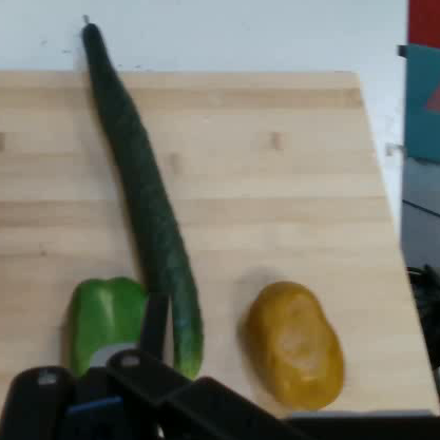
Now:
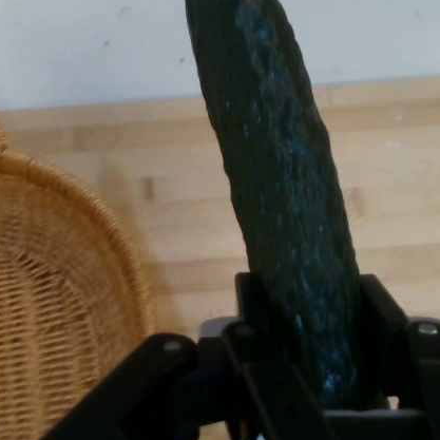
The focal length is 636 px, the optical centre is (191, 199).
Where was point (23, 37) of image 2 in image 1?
out of view
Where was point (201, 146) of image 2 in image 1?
[50, 110]
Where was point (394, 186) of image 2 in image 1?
[205, 153]
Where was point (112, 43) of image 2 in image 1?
out of view
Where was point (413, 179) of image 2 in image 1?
[221, 149]
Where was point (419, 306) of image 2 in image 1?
[212, 245]
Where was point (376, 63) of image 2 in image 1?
[207, 59]
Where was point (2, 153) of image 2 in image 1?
out of view
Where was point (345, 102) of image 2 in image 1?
[175, 86]
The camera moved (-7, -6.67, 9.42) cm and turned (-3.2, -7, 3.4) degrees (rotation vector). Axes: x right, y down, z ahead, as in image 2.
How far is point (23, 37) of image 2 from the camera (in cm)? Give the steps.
Match in image 1: out of view, so can't triangulate
Estimated depth: about 57.4 cm
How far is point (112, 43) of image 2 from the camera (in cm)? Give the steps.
Match in image 1: out of view, so can't triangulate
Estimated depth: about 56.6 cm
